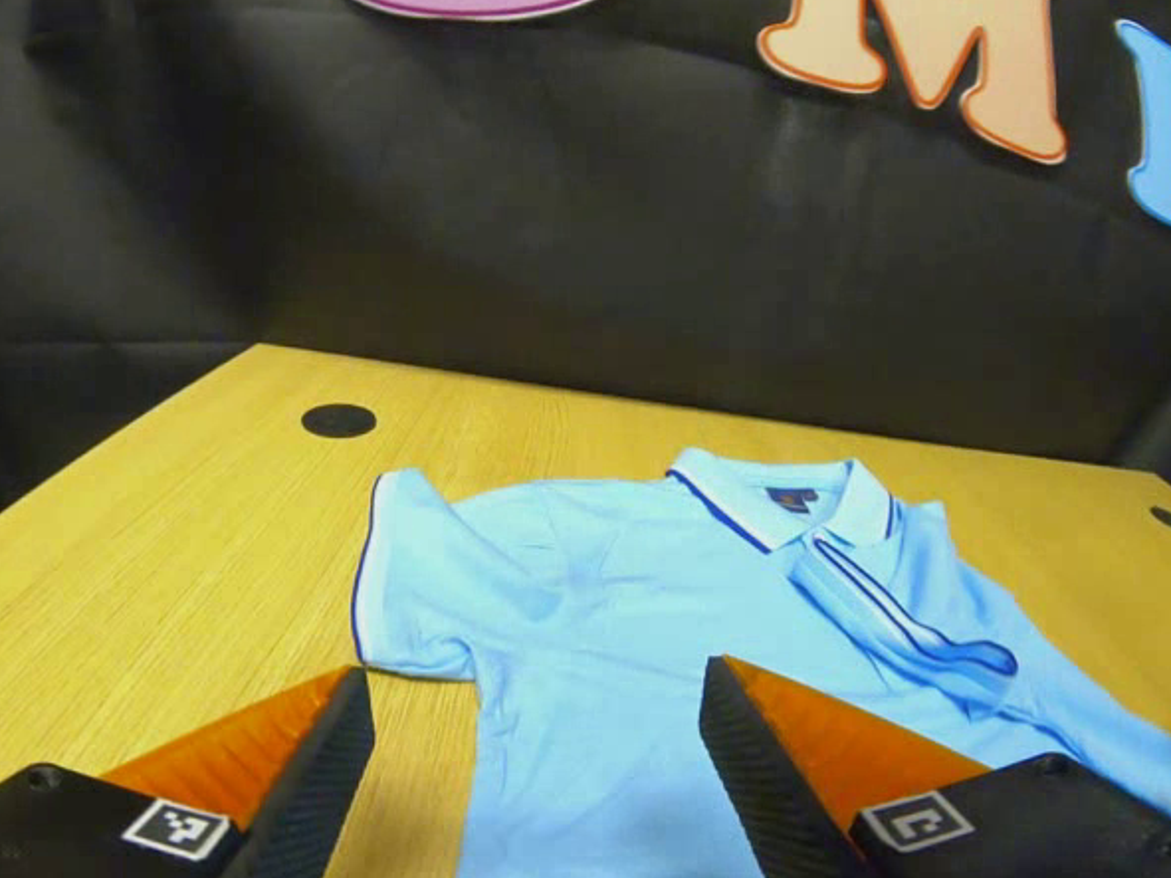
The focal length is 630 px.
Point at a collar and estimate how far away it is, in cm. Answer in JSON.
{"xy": [728, 482], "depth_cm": 39.0}
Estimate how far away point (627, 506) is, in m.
0.362
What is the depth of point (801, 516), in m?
0.376
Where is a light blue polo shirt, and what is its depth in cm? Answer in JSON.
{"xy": [561, 591], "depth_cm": 28.4}
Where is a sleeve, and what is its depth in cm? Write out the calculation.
Pixel: (454, 571)
Endpoints: (360, 564), (561, 596)
Size in the image = sqrt((561 - 360)^2 + (596 - 564)^2) = 204 px
True size ≈ 9.3 cm
Distance from the camera = focal length * true size / size in the image = 630 * 9.3 / 204 = 28.7 cm
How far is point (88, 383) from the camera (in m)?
0.515
